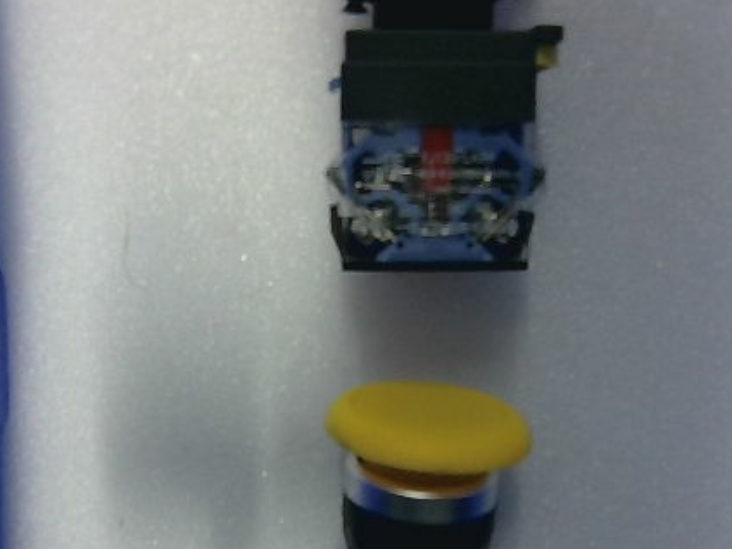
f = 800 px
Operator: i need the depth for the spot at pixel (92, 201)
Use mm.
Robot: 164 millimeters
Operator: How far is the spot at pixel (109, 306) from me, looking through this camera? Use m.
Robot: 0.167 meters
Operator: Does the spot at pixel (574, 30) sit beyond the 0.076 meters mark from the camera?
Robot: yep
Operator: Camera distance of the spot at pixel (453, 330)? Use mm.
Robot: 168 millimeters
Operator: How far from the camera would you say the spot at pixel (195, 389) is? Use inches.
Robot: 6.6 inches
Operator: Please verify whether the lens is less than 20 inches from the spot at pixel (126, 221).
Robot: yep
